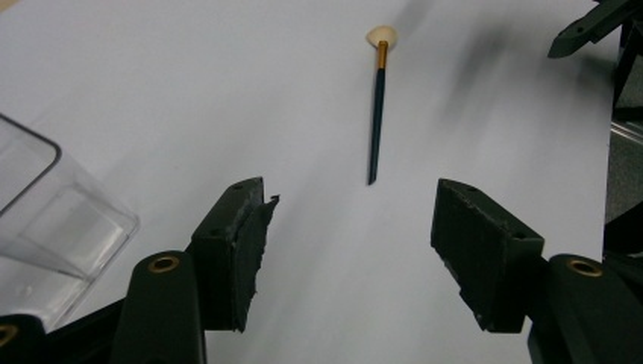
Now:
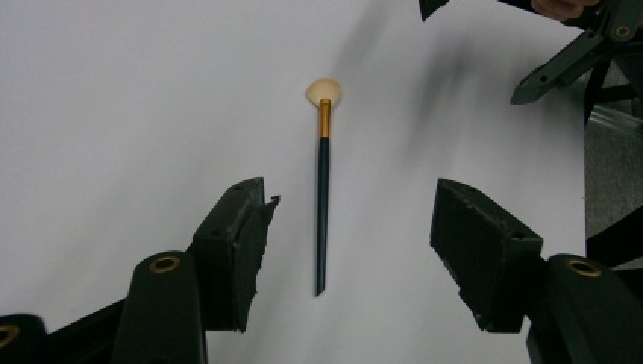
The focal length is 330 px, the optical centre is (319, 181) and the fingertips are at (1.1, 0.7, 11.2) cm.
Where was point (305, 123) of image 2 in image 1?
[363, 63]
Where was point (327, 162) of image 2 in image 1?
[382, 91]
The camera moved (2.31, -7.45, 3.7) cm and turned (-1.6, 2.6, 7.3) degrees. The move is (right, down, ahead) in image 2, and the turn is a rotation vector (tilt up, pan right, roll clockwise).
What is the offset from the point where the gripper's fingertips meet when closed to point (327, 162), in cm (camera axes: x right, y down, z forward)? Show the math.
In image 1: (382, 91)
Lens distortion: small
With the camera's turn undone = (382, 91) rotated by (1.6, -2.6, -7.3) degrees = (355, 75)
Disparity in y = 75 − 162 = -87 px
Pixels from centre = 75 − 181 = -106 px
Depth = (focal length × move down − pixels from centre × move ahead) ÷ disparity = (330 × (-7.45) − (-106) × 3.7) ÷ (-87) = (-2458.5 − (-392.2)) ÷ (-87) = -2066.3 ÷ (-87) = 23.8 cm
Right of the camera = (x − centre x) × depth ÷ focal length = (327 − 319) × 23.8 ÷ 330 = 0.6 cm
Down from the camera = (y − centre y) × depth ÷ focal length = (162 − 181) × 23.8 ÷ 330 = -1.4 cm
From the fingertips = (right, down, depth) − fingertips = (0.6, -1.4, 23.8) − (1.1, 0.7, 11.2) = (-0.5, -2.1, 12.6) cm
Would closing now pinch that exact spot? no
